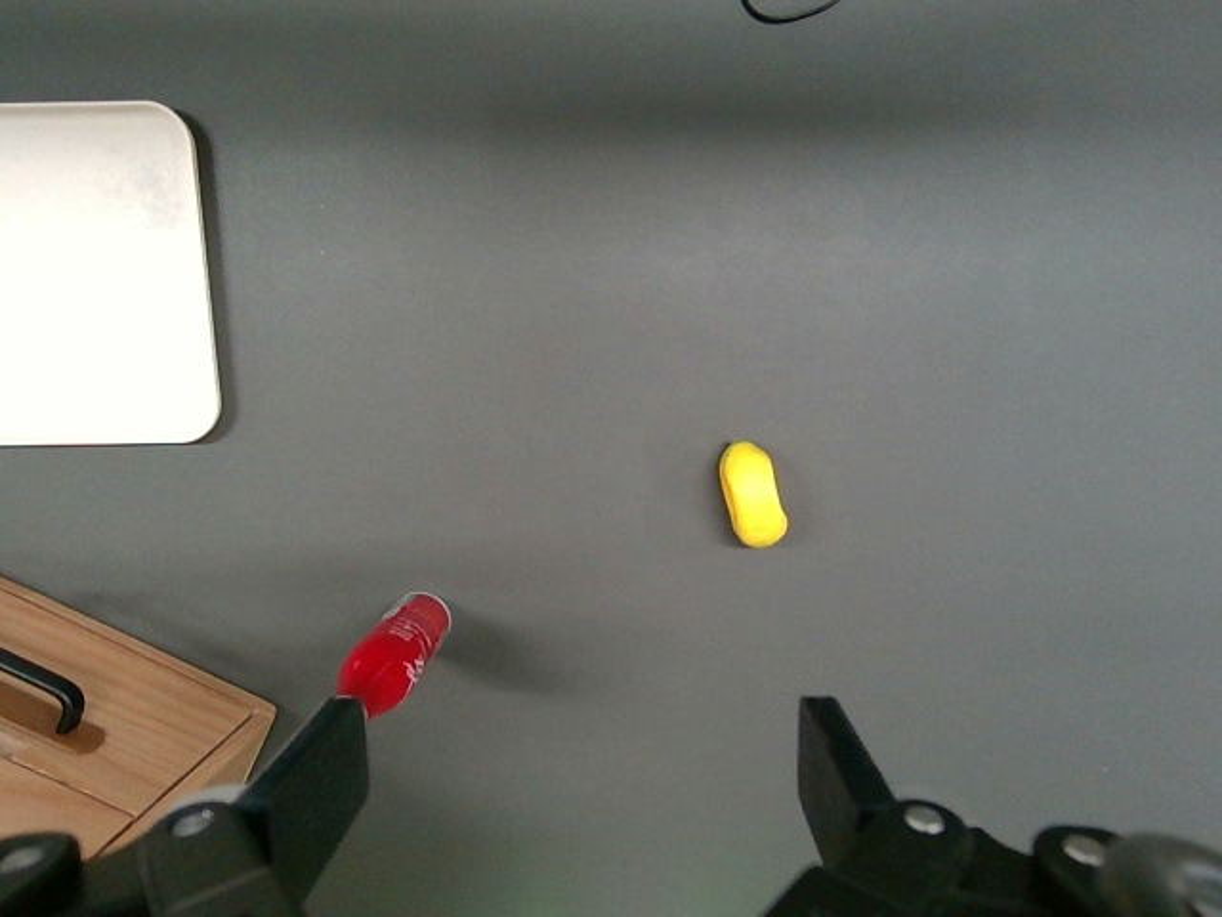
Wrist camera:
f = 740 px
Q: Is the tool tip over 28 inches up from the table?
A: Nope.
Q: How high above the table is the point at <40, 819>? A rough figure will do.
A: Around 8 inches.
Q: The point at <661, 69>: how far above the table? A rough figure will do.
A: Around 0 inches.
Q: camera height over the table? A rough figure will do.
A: Around 24 inches.
